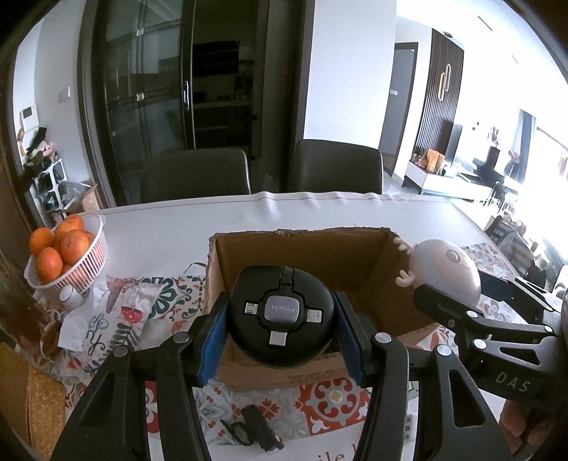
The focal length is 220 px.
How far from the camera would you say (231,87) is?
2254 millimetres

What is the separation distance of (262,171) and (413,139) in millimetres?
2074

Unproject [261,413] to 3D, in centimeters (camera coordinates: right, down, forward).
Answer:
(-2.5, 20.8, 20.2)

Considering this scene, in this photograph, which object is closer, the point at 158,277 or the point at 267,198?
the point at 158,277

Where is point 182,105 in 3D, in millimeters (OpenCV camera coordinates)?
(-640, -874, 1102)

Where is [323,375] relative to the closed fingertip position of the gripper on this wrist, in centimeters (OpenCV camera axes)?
(4.7, 11.5, 7.6)

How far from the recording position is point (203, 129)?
2568mm

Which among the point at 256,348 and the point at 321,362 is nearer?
the point at 256,348

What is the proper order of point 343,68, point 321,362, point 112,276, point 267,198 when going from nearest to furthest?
point 321,362, point 112,276, point 267,198, point 343,68

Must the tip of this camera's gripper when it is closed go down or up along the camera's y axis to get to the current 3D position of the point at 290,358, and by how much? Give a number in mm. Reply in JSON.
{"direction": "down", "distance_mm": 18}

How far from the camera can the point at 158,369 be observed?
54 mm

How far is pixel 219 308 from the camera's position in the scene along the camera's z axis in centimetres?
9.7

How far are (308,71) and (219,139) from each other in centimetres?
199.3

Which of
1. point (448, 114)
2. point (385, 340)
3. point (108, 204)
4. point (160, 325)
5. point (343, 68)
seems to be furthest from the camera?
point (448, 114)

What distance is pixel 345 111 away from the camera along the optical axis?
122.9 centimetres

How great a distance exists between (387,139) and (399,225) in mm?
3450

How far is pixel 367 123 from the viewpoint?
51.36 inches

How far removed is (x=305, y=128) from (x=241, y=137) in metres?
1.728

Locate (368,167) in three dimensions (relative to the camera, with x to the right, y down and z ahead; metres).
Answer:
(0.353, -0.300, 0.801)

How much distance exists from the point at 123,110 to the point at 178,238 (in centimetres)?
135.5

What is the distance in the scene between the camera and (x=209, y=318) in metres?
0.088

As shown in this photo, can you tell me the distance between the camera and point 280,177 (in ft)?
5.681

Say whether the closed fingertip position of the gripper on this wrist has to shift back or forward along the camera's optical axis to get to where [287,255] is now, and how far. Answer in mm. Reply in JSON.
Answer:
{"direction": "forward", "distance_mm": 143}

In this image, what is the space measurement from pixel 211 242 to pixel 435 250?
214mm

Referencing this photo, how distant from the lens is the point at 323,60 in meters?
0.976

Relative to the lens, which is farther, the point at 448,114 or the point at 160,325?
the point at 448,114

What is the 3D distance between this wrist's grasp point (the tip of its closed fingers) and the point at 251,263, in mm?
148
